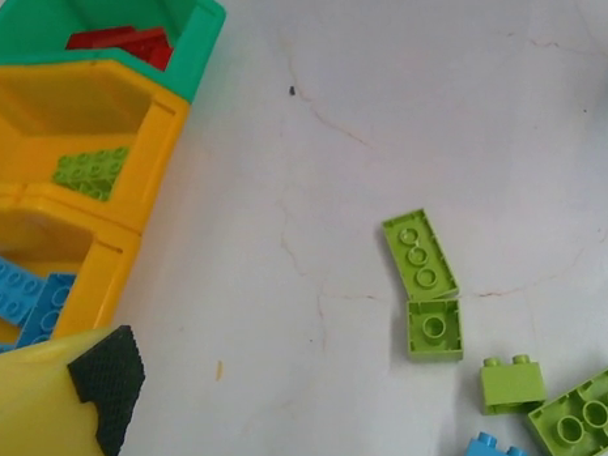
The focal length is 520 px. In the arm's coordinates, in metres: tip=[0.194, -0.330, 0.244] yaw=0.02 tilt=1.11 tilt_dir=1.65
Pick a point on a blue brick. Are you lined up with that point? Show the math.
Blue brick: at (7, 289)
Where the gripper would land if it went straight down: below the picture
Error right in the picture: about -0.285 m
Error up in the picture: about 0.114 m
Picture right, in the arm's axes = (cos(yaw), sin(yaw)) = (cos(0.02), sin(0.02)) = (1.000, 0.020)
Picture up, in the arm's axes = (-sin(yaw), cos(yaw)) = (-0.020, 1.000)
Move = error right * picture right + error up * picture up = -0.285 * (1.000, 0.020) + 0.114 * (-0.020, 1.000) = (-0.287, 0.108) m
Target = tip + move = (0.194, -0.330) + (-0.287, 0.108) = (-0.093, -0.222) m
Distance to move = sqrt((-0.287)^2 + 0.108^2) = 0.307 m
Lined up (within 0.02 m)? 0.307 >= 0.02, so no
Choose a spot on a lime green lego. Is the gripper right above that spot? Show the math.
Lime green lego: at (599, 413)
Where the gripper would land if it went straight down: below the picture
Error right in the picture: about 0.085 m
Error up in the picture: about 0.028 m
Picture right, in the arm's axes = (cos(yaw), sin(yaw)) = (cos(0.02), sin(0.02)) = (1.000, 0.020)
Picture up, in the arm's axes = (-sin(yaw), cos(yaw)) = (-0.020, 1.000)
Move = error right * picture right + error up * picture up = 0.085 * (1.000, 0.020) + 0.028 * (-0.020, 1.000) = (0.084, 0.030) m
Target = tip + move = (0.194, -0.330) + (0.084, 0.030) = (0.278, -0.300) m
Distance to move = sqrt(0.084^2 + 0.030^2) = 0.089 m
Lined up (within 0.02 m)? 0.089 >= 0.02, so no
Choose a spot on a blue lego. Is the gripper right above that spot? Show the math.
Blue lego: at (38, 325)
Where the gripper would land if it went straight down: below the picture
Error right in the picture: about -0.252 m
Error up in the picture: about 0.088 m
Picture right, in the arm's axes = (cos(yaw), sin(yaw)) = (cos(0.02), sin(0.02)) = (1.000, 0.020)
Picture up, in the arm's axes = (-sin(yaw), cos(yaw)) = (-0.020, 1.000)
Move = error right * picture right + error up * picture up = -0.252 * (1.000, 0.020) + 0.088 * (-0.020, 1.000) = (-0.254, 0.083) m
Target = tip + move = (0.194, -0.330) + (-0.254, 0.083) = (-0.060, -0.247) m
Distance to move = sqrt((-0.254)^2 + 0.083^2) = 0.267 m
Lined up (within 0.02 m)? 0.267 >= 0.02, so no
